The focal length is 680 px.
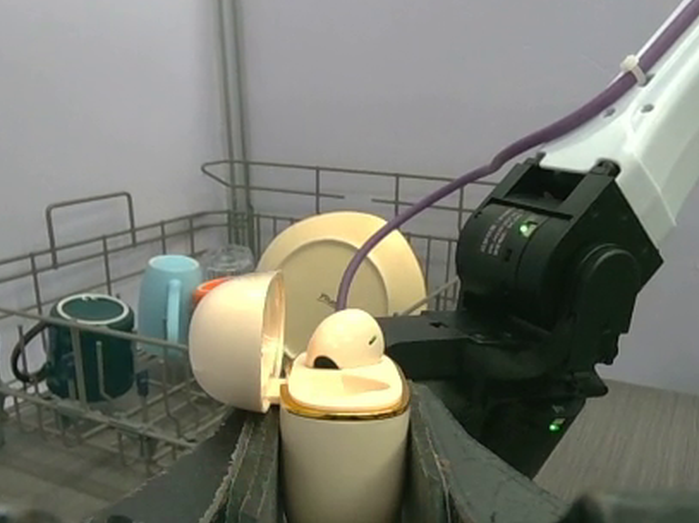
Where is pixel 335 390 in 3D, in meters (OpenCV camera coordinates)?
(-0.002, 0.023, 0.121)

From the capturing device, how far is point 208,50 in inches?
38.83

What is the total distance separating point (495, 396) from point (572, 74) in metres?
0.592

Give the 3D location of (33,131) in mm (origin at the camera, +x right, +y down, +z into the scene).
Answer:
(-350, -144, 761)

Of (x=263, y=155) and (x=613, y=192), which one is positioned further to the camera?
(x=263, y=155)

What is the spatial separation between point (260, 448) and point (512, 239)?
0.220 meters

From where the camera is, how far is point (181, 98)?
0.950 m

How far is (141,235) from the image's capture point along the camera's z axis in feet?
2.997

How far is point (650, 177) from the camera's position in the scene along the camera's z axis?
0.300 meters

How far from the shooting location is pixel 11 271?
75.1cm

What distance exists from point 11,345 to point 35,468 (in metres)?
0.182

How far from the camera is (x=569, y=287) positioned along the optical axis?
28.3 cm

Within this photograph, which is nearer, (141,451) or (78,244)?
(141,451)

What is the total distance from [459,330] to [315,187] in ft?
2.324

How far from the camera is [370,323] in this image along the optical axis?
0.136 m

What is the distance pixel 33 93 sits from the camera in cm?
75.7

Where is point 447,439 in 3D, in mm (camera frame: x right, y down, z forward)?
(15, 28, 103)

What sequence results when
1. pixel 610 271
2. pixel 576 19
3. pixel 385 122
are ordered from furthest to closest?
pixel 385 122
pixel 576 19
pixel 610 271

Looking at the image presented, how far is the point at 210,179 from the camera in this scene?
3.349 feet

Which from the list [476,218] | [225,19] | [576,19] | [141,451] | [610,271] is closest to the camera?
[610,271]

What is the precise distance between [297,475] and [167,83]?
34.83 inches

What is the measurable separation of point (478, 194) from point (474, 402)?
60.2 centimetres

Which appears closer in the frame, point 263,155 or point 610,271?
point 610,271
